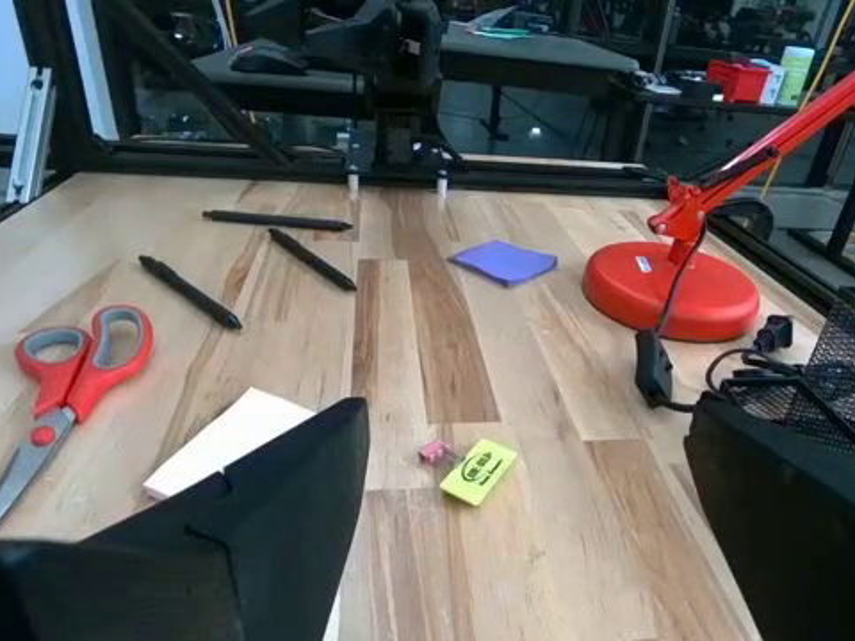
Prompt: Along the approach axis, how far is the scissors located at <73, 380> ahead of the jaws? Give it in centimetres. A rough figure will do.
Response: 19

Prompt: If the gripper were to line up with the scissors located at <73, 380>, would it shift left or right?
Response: left

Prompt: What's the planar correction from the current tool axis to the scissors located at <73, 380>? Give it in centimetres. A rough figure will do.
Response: 24 left; 9 down

